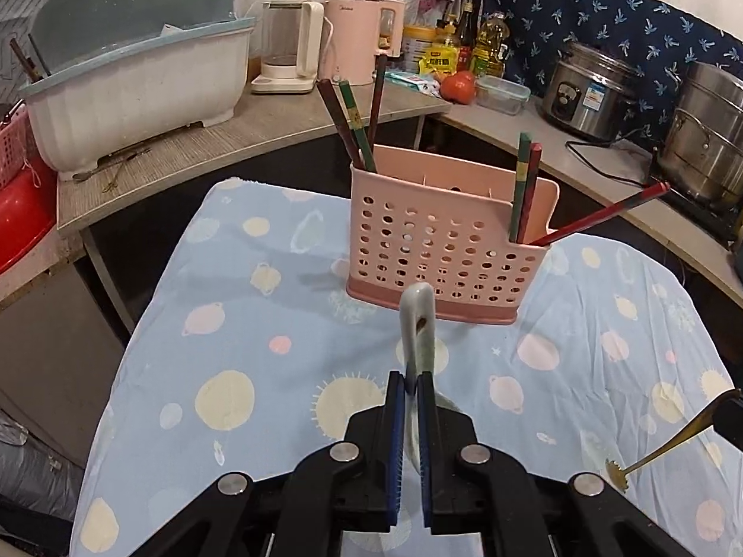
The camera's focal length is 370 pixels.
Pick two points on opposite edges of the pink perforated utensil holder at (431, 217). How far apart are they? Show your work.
True size ≈ 18.0 cm
Edges: (350, 218), (543, 257)
Size in pixels = √((543 − 350)² + (257 − 218)²) = 197 px
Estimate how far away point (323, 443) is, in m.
0.262
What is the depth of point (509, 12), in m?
1.056
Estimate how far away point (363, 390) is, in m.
0.303
